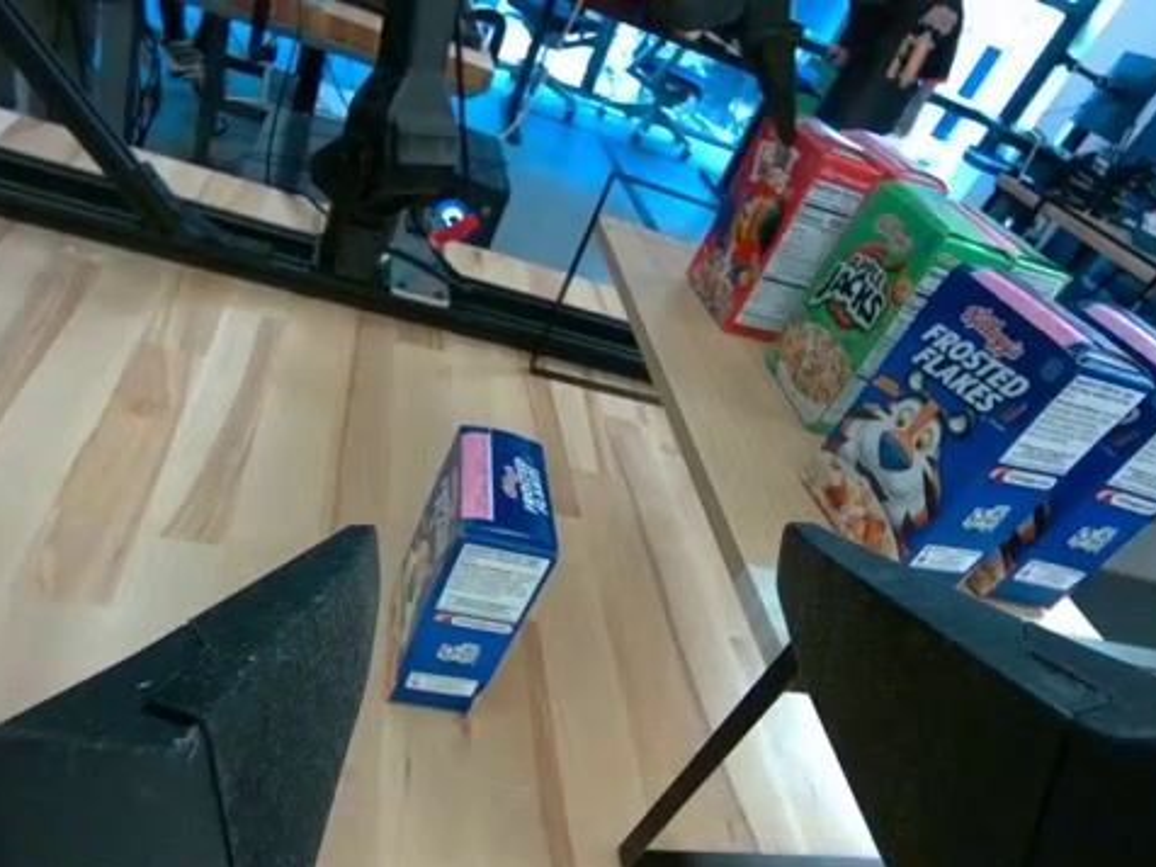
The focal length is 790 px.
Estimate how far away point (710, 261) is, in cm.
53.0
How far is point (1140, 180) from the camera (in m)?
3.31
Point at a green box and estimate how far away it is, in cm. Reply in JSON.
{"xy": [909, 239], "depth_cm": 38.7}
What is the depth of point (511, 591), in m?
0.33
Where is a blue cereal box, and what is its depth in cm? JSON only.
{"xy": [1001, 392], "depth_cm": 29.2}
